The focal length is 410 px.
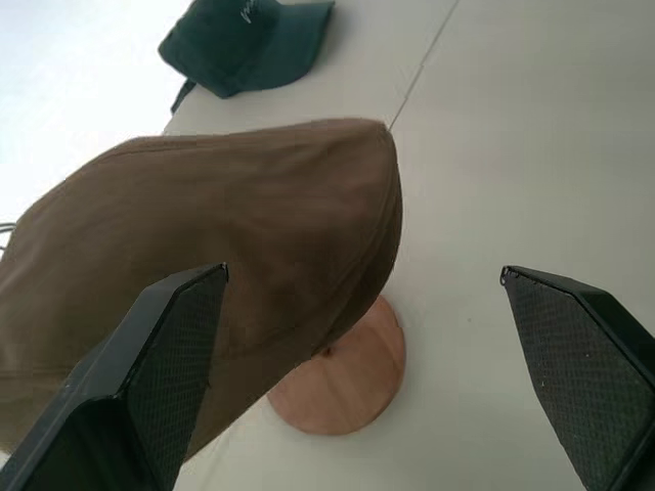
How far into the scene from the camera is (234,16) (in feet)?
1.84

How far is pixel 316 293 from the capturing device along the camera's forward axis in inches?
5.61

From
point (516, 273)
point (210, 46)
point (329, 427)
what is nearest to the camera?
point (516, 273)

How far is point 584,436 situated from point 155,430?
7.6cm

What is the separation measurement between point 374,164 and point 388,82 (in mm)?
358

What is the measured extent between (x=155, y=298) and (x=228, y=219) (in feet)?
0.24

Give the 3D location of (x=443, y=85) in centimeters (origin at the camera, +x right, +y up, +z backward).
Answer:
(13.0, 18.2, -44.5)

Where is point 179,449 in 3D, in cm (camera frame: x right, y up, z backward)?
(-2.7, -3.7, -7.4)

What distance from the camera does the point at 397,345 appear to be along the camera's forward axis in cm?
33.8

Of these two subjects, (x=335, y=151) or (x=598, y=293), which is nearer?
(x=598, y=293)

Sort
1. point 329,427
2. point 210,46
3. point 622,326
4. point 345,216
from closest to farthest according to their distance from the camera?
point 622,326 → point 345,216 → point 329,427 → point 210,46

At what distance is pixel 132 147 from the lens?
0.607 feet

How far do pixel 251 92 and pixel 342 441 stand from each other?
497mm

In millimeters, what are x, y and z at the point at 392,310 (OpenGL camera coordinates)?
(57, -54, -351)

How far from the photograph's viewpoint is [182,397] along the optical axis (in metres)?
0.07

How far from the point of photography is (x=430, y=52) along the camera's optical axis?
1.558ft

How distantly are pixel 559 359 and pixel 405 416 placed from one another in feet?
0.86

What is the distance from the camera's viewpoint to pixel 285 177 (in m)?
0.17

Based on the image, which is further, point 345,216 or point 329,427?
point 329,427

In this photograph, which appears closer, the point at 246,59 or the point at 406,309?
the point at 406,309

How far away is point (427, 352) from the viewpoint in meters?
0.33

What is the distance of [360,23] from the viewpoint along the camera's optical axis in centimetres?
55.3

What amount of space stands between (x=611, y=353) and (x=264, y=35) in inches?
24.66
